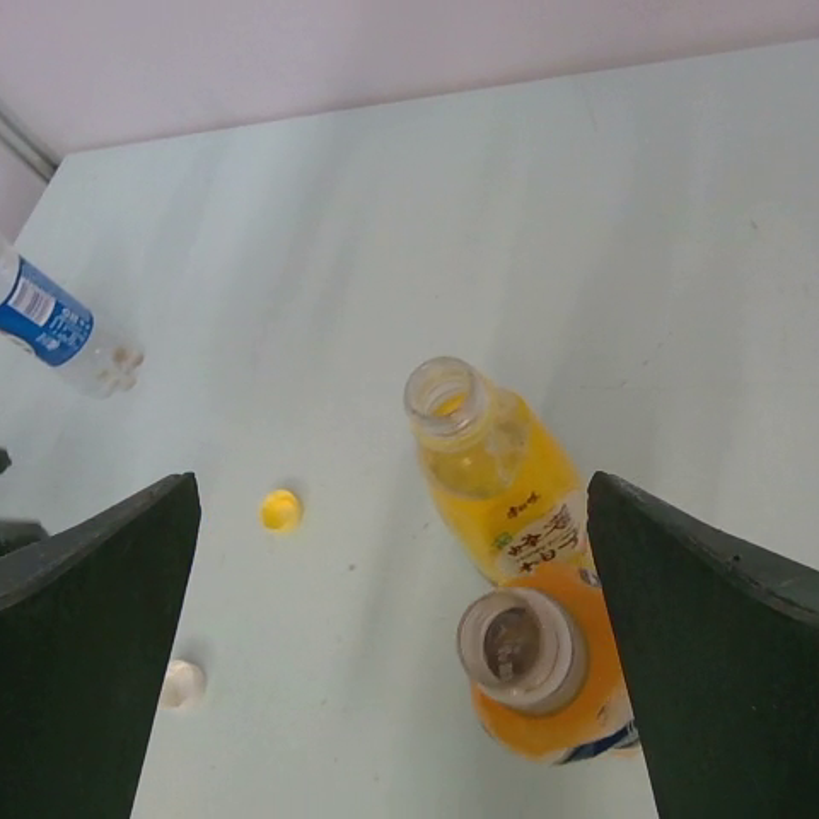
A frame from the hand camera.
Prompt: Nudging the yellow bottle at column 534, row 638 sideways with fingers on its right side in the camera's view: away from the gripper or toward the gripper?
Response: toward the gripper

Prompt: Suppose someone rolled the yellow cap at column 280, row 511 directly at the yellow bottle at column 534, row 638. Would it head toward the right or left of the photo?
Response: right

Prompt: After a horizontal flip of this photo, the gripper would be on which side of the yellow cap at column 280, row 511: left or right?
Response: left

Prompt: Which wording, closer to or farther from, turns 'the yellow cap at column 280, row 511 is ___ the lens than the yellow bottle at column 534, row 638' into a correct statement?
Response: farther from

